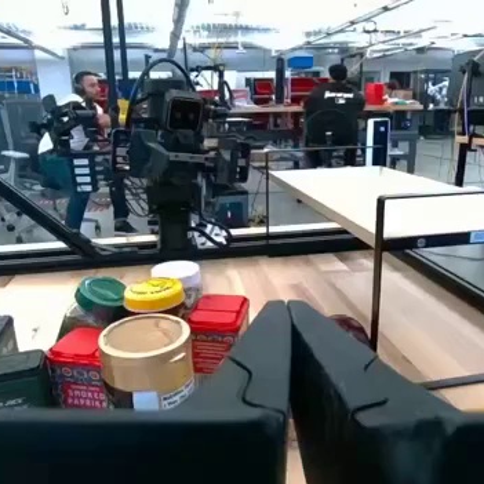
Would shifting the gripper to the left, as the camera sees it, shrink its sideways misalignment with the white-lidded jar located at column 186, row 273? Yes.
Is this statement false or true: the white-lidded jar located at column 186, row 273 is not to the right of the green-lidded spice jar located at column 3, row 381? False.
